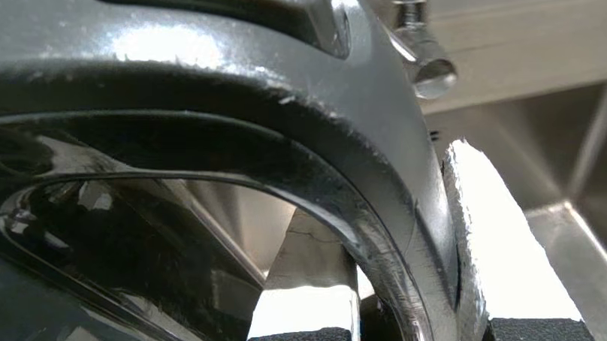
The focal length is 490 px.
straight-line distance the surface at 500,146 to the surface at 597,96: 4.8 inches
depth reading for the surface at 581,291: 22.5 inches
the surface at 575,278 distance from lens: 23.0 inches
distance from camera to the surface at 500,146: 22.0 inches
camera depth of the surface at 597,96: 20.8 inches
